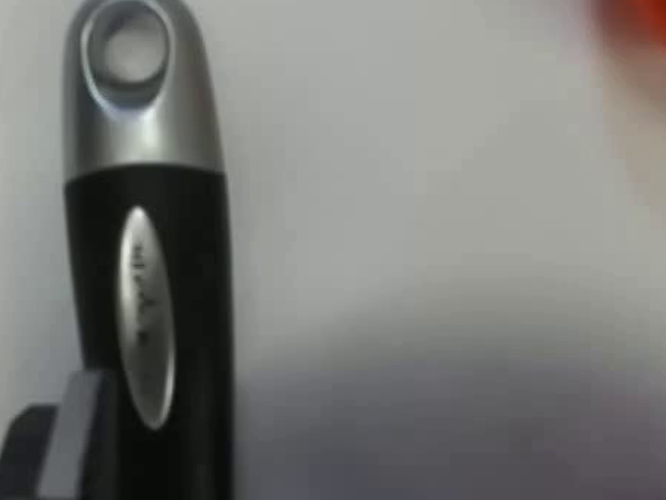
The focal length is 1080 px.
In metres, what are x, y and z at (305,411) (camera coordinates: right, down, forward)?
(-0.006, 0.033, 0.223)

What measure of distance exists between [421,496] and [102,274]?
3.74 inches

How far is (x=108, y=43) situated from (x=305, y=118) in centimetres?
4.3

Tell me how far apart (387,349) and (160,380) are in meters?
0.063

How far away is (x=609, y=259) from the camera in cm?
23.2

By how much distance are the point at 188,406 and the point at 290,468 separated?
0.053 meters

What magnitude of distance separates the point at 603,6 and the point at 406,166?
4.9 cm

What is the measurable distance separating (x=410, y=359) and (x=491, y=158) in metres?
0.044

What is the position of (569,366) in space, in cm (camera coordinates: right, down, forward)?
(4.9, 2.5, 23.6)

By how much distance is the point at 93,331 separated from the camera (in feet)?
0.580

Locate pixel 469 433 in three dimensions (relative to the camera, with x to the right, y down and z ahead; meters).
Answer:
(0.029, 0.039, 0.233)

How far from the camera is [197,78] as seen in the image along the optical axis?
7.38 inches

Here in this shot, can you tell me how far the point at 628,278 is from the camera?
0.234 m

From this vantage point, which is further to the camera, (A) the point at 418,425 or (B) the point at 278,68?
(A) the point at 418,425

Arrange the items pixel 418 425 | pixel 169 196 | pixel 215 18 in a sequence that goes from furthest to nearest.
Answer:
pixel 418 425, pixel 215 18, pixel 169 196

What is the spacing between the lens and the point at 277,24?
0.675 feet

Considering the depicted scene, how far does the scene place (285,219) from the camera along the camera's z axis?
214 millimetres

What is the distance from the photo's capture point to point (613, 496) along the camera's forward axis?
0.800ft

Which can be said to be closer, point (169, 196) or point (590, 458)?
point (169, 196)

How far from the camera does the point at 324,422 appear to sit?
8.85 inches

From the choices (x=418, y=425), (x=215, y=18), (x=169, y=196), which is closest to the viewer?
(x=169, y=196)

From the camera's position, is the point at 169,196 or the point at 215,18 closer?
the point at 169,196

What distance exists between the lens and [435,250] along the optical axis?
223 mm
